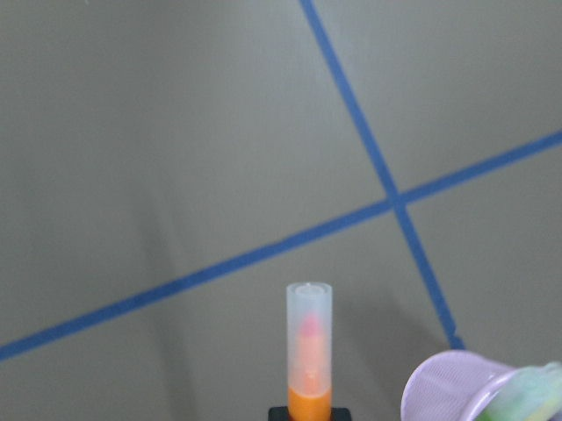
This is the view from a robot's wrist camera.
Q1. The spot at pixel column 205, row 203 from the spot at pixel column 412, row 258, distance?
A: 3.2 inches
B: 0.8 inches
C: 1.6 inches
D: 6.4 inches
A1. D

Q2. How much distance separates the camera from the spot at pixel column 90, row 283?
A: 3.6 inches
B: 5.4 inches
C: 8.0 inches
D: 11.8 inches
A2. D

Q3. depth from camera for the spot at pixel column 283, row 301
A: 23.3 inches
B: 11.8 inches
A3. B

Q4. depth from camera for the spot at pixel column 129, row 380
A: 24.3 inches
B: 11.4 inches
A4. B

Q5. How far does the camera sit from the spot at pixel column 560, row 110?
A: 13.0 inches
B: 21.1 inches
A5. A

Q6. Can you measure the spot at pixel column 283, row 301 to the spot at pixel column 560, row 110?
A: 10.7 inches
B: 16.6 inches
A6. A

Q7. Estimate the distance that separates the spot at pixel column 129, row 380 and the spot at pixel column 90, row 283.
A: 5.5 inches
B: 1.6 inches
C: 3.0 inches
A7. C

